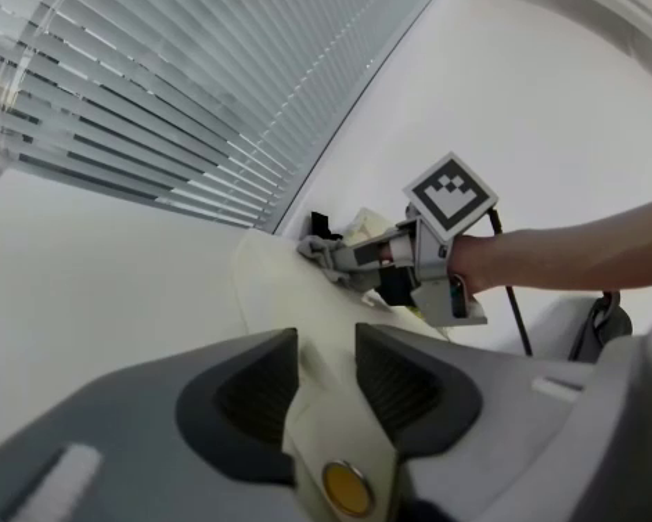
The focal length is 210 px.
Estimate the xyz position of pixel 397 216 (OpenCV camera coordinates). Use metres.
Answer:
(0.239, -0.142, 0.660)

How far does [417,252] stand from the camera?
0.175m

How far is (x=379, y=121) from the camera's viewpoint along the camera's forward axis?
565 mm

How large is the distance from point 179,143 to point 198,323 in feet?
0.924

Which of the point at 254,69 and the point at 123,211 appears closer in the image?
the point at 123,211

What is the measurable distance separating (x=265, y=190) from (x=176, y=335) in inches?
15.82

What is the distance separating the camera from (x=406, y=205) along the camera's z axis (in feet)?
2.129

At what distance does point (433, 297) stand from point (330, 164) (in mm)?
445

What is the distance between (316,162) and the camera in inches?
18.77

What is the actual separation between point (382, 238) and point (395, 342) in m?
0.138

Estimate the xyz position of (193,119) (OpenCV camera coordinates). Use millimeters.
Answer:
(-203, -209, 236)

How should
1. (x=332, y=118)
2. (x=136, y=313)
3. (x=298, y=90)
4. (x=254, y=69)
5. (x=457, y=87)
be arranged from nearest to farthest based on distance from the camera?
(x=136, y=313) → (x=254, y=69) → (x=298, y=90) → (x=332, y=118) → (x=457, y=87)

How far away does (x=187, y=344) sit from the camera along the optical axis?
10.9 cm

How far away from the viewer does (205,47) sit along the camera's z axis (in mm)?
172

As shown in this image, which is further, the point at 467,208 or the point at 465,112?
the point at 465,112

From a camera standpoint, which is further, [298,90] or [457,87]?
[457,87]

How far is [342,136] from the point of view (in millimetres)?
482

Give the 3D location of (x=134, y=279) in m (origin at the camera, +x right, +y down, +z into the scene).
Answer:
(-0.133, 0.017, 0.116)

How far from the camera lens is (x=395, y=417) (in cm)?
7.6

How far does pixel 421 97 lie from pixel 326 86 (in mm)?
461

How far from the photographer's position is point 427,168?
612mm

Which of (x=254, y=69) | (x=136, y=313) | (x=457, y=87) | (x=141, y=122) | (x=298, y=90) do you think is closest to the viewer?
(x=136, y=313)

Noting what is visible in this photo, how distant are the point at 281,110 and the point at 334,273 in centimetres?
34.3
